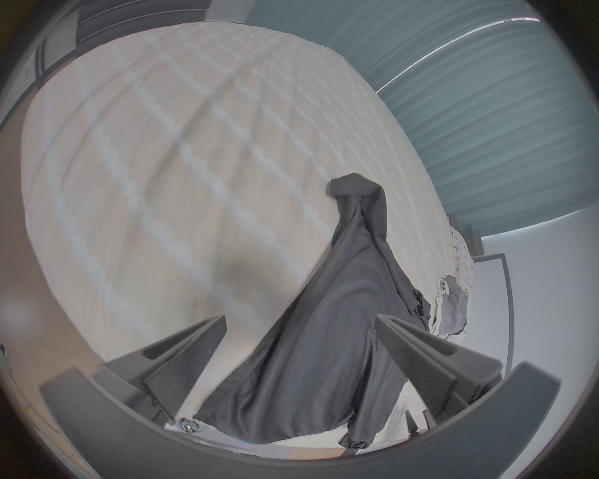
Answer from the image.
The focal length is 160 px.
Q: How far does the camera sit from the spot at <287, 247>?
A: Depth: 18.9 cm.
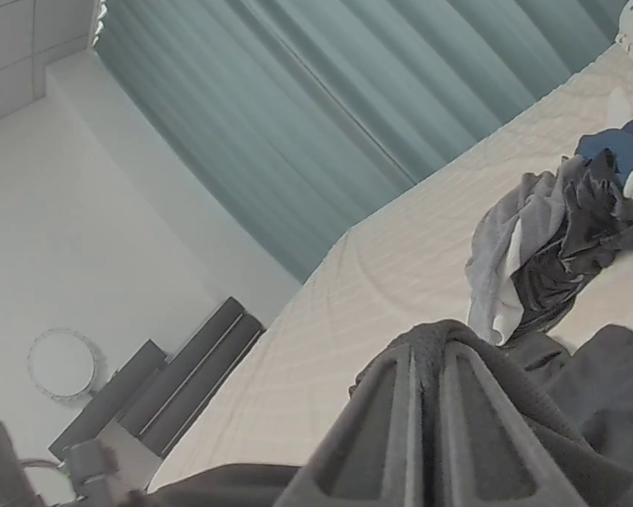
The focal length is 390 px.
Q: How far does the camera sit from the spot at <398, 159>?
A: Depth: 198.0 cm.
